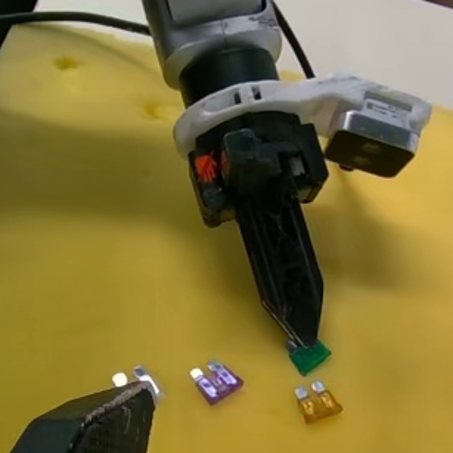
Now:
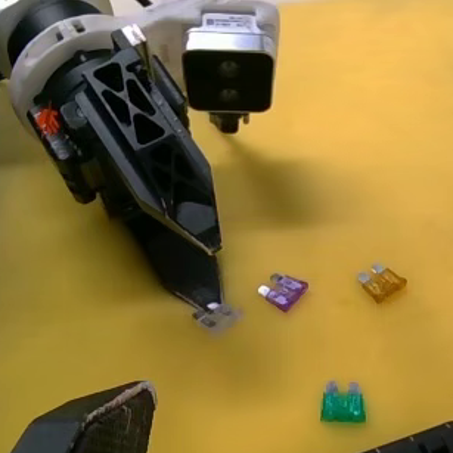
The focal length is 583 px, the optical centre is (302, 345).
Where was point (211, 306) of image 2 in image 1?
[138, 373]
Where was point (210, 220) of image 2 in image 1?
moved
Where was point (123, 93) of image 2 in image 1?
moved
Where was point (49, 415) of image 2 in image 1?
on the gripper
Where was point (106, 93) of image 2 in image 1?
moved
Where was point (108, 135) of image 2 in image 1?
moved
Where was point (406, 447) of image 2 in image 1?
out of view
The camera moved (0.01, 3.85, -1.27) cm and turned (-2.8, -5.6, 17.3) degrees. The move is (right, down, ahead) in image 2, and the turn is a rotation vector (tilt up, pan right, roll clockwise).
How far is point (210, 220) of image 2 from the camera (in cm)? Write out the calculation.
In image 1: it moved, so can't triangulate
Estimated depth ≈ 24.7 cm
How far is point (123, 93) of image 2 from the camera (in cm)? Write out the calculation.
In image 1: it moved, so can't triangulate
Estimated depth ≈ 23.6 cm
